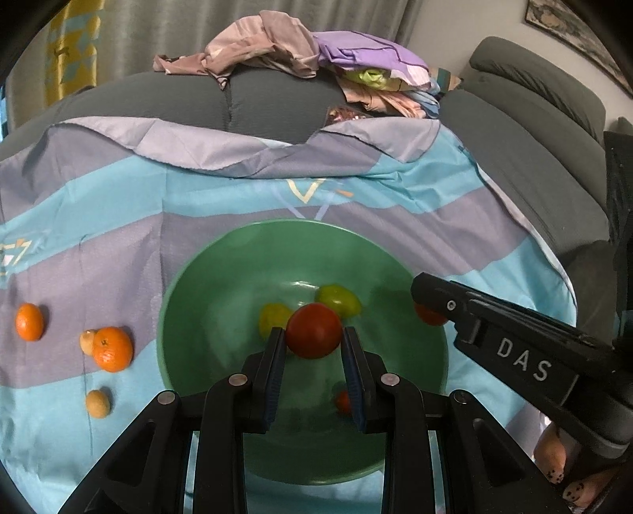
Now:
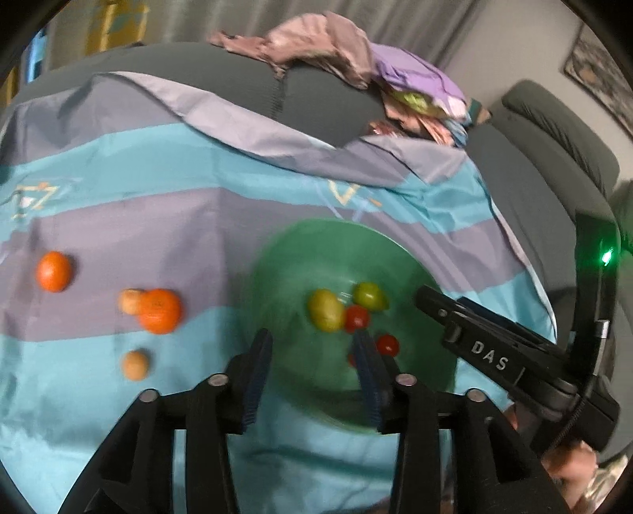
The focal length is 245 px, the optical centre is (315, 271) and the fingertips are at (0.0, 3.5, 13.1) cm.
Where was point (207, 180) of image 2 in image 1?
[155, 207]
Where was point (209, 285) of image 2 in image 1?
[154, 316]
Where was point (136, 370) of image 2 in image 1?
[98, 408]
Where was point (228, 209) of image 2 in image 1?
[173, 233]
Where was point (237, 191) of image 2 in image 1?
[184, 212]
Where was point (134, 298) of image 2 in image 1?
[90, 340]
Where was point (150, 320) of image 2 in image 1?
[103, 359]
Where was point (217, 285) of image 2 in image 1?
[158, 315]
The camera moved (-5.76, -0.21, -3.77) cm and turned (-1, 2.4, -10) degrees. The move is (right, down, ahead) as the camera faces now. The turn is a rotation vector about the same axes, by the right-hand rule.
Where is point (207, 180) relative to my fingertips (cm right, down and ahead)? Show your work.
Same point in image 1: (155, 207)
Lens distortion: too large to triangulate
Estimated depth: about 28.5 cm
Right of the camera: about -14.2 cm
Down from the camera: about -12.1 cm
From the fingertips = (right, down, depth) - fingertips = (-14.2, -12.1, 28.5) - (0.0, 3.5, 13.1) = (-14.2, -15.6, 15.4) cm
Between the fingers? no
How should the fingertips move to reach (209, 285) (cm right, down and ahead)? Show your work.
Same point in image 1: (154, 316)
Lens distortion: too large to triangulate
Estimated depth: about 20.8 cm
Right of the camera: about -9.6 cm
Down from the camera: about 1.3 cm
From the fingertips = (right, down, depth) - fingertips = (-9.6, 1.3, 20.8) - (0.0, 3.5, 13.1) = (-9.6, -2.2, 7.7) cm
Between the fingers? no
